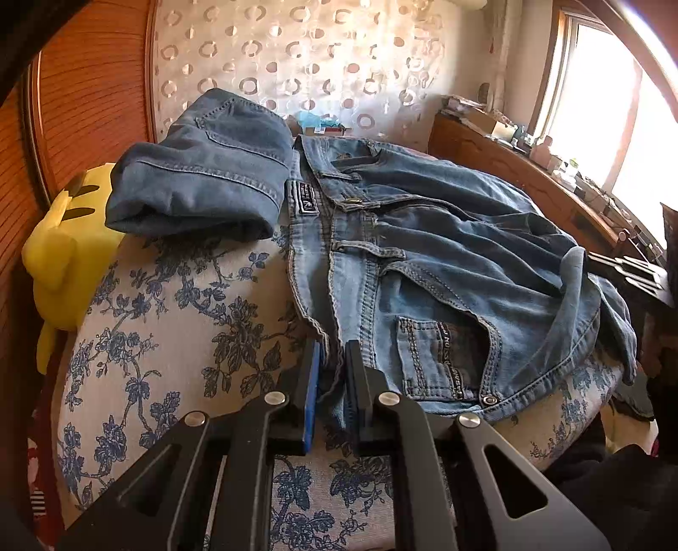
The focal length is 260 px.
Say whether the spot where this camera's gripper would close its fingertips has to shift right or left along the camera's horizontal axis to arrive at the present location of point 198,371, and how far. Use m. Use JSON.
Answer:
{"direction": "left", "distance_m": 0.076}

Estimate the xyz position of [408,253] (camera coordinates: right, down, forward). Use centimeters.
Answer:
(6.1, -2.6, 20.4)

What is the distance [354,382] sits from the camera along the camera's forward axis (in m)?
0.087

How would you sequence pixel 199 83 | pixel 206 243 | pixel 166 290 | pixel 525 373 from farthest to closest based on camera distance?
pixel 199 83
pixel 206 243
pixel 166 290
pixel 525 373

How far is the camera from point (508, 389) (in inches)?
5.03

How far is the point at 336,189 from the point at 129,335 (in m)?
0.233

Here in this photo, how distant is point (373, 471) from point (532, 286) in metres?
0.218

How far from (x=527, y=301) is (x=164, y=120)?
2255mm

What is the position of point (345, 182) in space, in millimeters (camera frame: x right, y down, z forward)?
(15, -117, 279)

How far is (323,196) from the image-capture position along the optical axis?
0.258 metres

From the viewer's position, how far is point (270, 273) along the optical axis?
0.187 m

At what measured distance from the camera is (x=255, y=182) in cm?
19.3

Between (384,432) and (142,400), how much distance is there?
132 mm

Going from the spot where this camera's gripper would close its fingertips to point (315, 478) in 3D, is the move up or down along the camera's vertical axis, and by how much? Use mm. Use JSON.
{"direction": "down", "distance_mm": 57}

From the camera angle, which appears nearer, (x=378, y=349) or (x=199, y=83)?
(x=378, y=349)

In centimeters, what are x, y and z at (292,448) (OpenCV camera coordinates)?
(-1.2, 4.6, 6.4)

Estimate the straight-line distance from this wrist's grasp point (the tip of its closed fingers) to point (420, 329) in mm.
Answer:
63

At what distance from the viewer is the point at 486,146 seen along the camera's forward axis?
137.8cm

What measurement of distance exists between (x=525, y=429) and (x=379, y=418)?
0.134 metres

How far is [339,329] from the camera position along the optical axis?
138mm

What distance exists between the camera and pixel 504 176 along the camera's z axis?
129.7 cm

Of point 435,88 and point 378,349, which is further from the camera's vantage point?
point 435,88

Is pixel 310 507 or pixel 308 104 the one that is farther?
pixel 308 104

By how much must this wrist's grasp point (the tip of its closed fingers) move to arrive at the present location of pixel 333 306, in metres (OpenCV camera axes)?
(0.001, -0.023, 0.017)

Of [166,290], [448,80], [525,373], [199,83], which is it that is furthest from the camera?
[448,80]

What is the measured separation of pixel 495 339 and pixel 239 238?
20.8 cm

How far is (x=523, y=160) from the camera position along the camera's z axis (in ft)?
3.709
